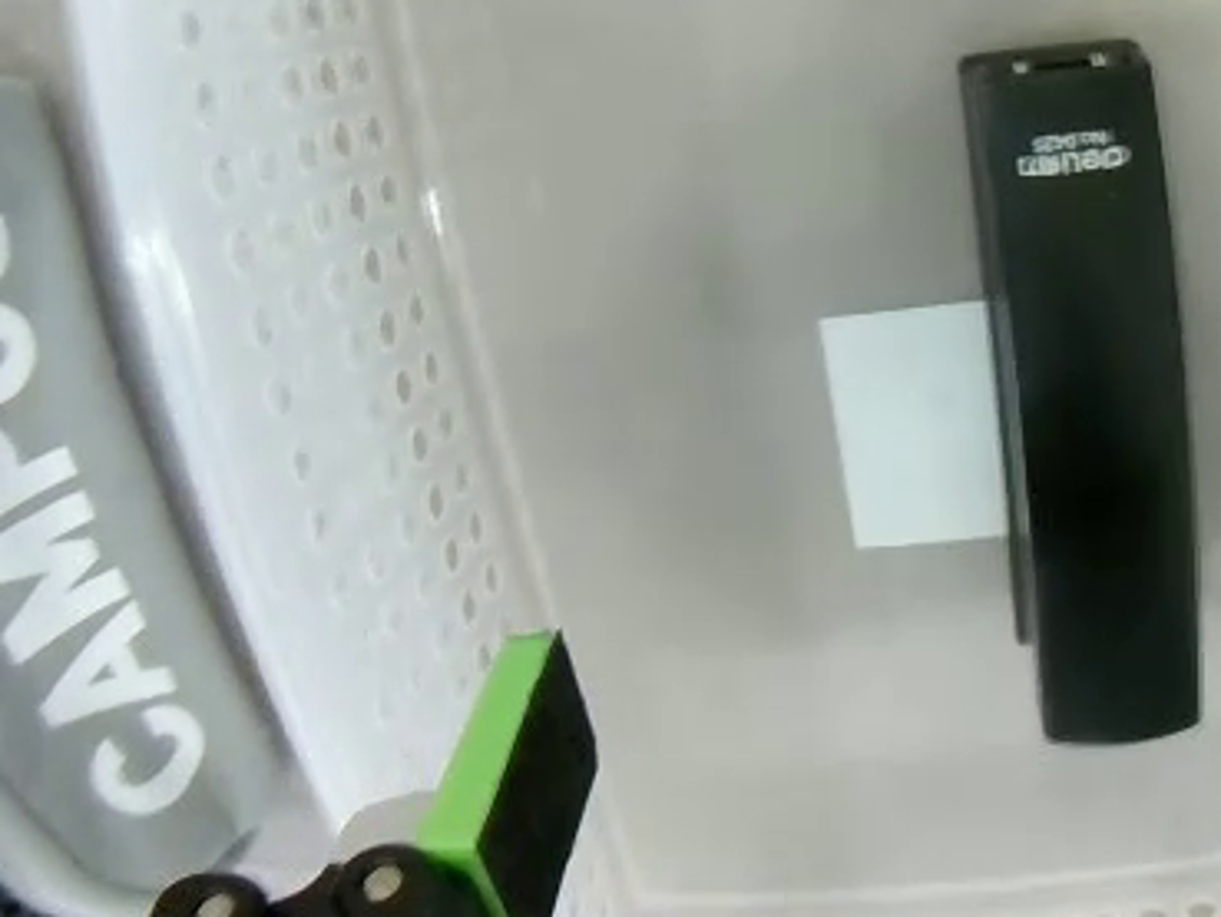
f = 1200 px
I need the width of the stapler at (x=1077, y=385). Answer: 3.0 cm.
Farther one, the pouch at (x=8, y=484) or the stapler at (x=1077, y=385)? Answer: The pouch.
